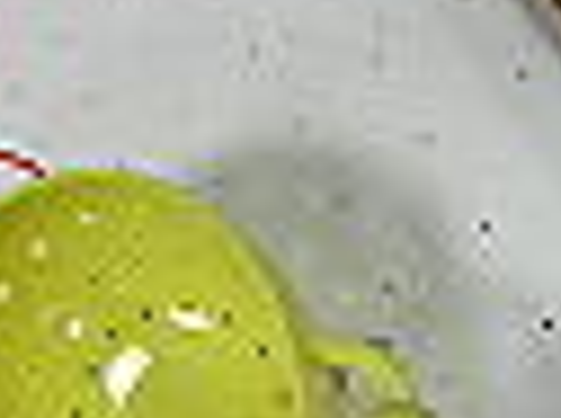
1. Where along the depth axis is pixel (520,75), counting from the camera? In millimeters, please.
188 millimetres
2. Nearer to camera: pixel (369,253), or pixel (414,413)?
pixel (414,413)
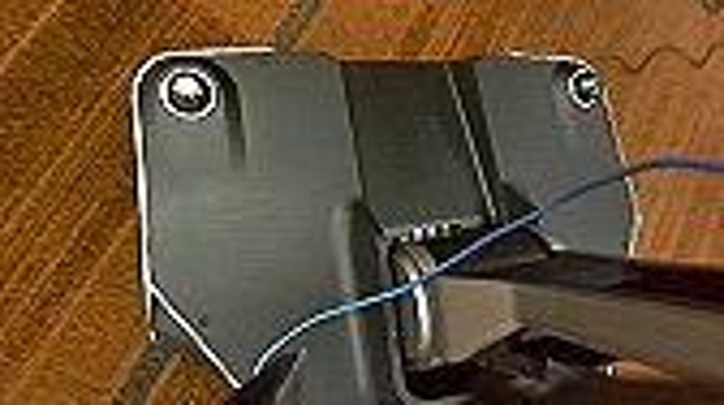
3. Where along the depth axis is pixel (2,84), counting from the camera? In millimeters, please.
601 millimetres
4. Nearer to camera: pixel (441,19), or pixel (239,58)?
pixel (239,58)
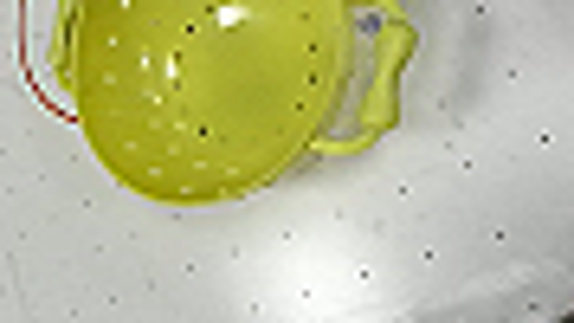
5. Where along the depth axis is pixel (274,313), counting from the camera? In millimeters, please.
247 millimetres
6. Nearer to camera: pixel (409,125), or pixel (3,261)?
pixel (409,125)
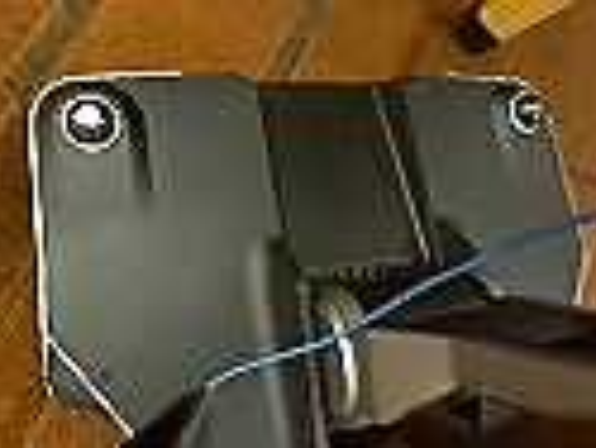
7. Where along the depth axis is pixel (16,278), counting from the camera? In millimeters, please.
608 millimetres
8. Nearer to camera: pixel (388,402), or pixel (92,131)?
pixel (388,402)
